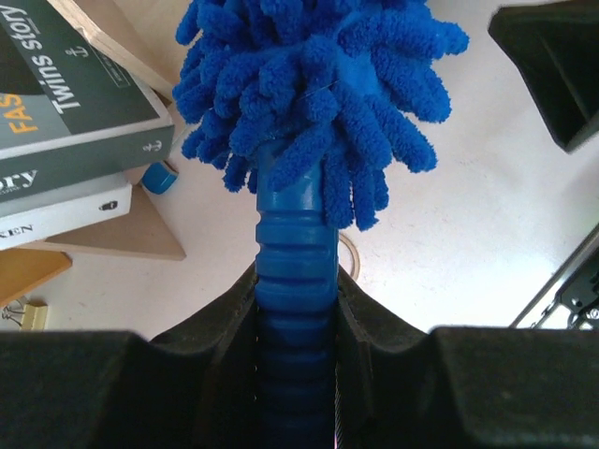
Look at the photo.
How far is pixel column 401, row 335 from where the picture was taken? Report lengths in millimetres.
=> Close to 76 millimetres.
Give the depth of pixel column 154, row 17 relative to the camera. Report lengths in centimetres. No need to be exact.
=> Depth: 32 centimetres.
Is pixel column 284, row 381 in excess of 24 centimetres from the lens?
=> nope
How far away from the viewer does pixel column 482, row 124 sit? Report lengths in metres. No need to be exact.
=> Maybe 0.47 metres.
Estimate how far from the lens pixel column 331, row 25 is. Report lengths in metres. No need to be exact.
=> 0.09 metres or so.
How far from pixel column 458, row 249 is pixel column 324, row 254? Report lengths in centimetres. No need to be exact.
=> I'd say 40 centimetres.
